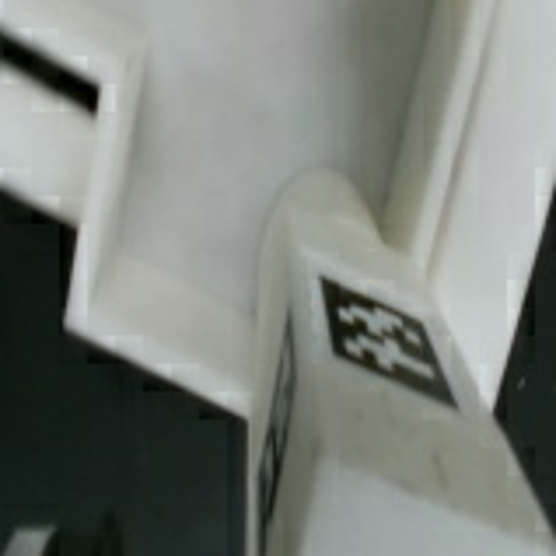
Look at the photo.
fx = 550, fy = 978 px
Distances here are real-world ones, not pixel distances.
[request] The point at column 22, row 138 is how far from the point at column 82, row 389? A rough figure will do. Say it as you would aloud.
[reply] Five centimetres
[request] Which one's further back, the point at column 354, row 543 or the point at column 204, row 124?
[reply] The point at column 204, row 124
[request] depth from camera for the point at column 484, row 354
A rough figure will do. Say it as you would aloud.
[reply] Twelve centimetres
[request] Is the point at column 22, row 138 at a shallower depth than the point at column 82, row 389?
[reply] Yep
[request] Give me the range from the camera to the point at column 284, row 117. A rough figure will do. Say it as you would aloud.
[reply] Fourteen centimetres
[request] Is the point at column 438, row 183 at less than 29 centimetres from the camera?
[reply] Yep
